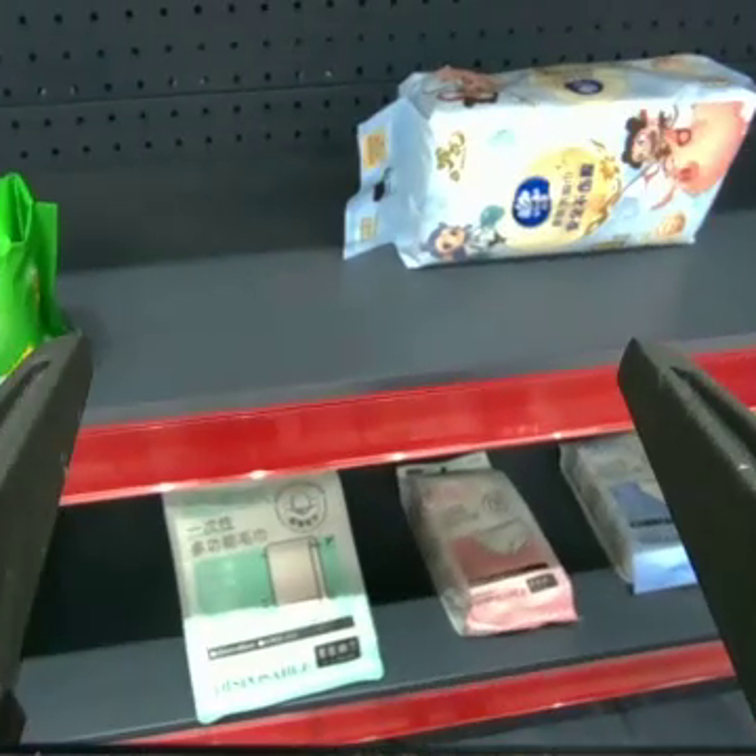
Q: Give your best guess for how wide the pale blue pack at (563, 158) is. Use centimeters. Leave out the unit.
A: 10.9
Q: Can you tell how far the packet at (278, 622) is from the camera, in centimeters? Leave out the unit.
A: 65.0
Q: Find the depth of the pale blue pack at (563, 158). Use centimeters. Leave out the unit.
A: 40.3
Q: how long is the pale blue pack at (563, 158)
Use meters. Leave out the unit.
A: 0.230
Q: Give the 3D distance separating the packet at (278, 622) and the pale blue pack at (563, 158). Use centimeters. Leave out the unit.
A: 46.9
